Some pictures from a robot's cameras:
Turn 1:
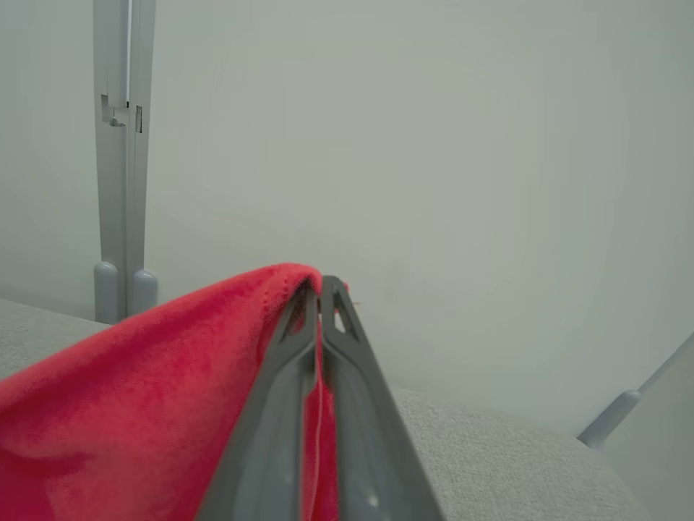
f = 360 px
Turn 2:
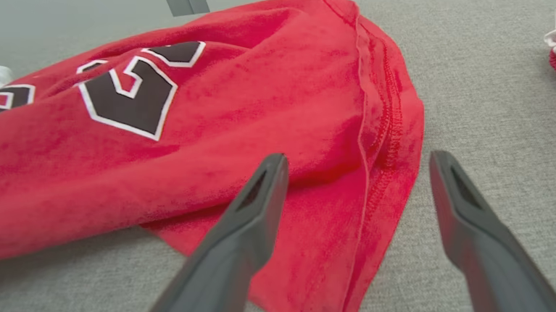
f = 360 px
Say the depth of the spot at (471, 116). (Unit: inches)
7.6

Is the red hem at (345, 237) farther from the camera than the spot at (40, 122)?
No

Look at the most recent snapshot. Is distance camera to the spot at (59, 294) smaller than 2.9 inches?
No

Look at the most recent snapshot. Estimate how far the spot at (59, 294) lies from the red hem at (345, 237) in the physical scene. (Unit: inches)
4.9

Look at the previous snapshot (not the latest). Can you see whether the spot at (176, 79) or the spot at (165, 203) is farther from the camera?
spot at (165, 203)

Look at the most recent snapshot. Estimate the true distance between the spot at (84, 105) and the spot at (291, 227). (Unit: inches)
4.6

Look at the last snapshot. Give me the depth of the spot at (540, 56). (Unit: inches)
8.8

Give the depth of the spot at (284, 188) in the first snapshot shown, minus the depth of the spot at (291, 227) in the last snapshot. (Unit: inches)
14.2

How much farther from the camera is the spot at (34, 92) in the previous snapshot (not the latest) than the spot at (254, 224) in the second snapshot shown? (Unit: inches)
13.8

